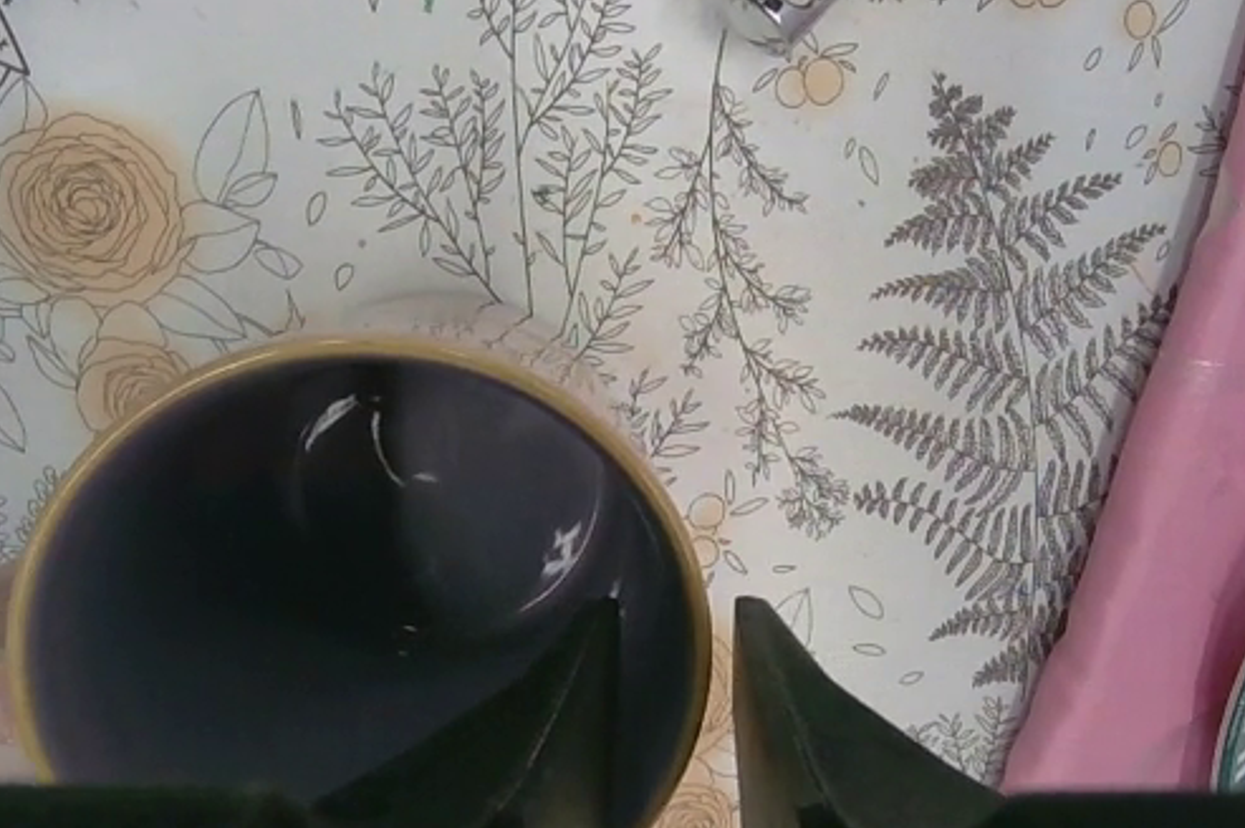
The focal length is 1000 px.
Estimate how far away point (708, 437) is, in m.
0.243
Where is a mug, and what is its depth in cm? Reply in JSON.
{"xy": [319, 549], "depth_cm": 21.7}
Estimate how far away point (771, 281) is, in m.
0.237
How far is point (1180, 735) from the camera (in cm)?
26.9
